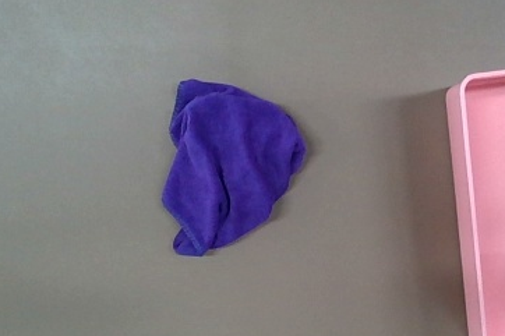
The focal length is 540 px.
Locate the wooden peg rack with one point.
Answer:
I don't see any wooden peg rack in this image.
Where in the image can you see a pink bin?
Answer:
469,239
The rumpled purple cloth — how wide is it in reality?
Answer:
4.9 inches
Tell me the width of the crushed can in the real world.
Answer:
This photo doesn't show any crushed can.
